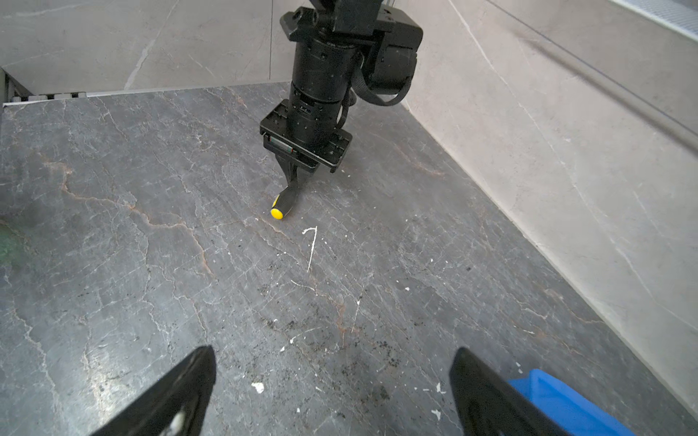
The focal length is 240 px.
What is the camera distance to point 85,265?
0.264 m

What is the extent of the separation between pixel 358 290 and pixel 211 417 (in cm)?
19.4

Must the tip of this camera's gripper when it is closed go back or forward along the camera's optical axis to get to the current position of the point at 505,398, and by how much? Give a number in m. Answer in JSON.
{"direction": "back", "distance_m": 0.029}

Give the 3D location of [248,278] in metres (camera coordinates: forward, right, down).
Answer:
(0.298, -0.106, 0.070)

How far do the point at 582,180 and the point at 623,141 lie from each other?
67 mm

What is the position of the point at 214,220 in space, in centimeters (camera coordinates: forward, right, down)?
(32.7, -16.1, 0.4)

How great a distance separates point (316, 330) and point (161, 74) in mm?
546

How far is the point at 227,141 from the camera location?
407 mm

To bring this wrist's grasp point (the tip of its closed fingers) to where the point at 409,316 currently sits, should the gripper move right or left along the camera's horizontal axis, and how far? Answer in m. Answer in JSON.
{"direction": "right", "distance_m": 0.098}

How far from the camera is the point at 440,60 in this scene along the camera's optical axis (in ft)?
1.762

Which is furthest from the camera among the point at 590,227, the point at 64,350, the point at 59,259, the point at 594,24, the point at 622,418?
the point at 590,227

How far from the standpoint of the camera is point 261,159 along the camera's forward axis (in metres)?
0.404

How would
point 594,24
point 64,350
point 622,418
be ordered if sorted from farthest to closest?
1. point 594,24
2. point 622,418
3. point 64,350

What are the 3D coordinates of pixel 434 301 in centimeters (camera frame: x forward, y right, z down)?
(34.2, 14.0, 11.1)

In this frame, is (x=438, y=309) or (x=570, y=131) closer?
(x=438, y=309)

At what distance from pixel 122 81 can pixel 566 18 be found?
2.492 feet

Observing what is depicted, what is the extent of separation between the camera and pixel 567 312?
38.9cm

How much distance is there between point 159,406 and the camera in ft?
0.213

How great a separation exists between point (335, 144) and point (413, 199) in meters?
0.209

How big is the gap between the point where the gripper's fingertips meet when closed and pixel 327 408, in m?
0.204

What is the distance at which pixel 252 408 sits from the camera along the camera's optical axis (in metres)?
0.235

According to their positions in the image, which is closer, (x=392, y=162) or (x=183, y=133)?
(x=183, y=133)

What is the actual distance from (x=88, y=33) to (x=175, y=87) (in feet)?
0.438

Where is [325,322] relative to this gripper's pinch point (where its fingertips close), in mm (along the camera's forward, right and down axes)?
(199, -11, 68)

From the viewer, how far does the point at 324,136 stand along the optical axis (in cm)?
27.2

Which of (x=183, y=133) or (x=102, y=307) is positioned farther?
(x=183, y=133)

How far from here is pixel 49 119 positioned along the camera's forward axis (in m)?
0.347
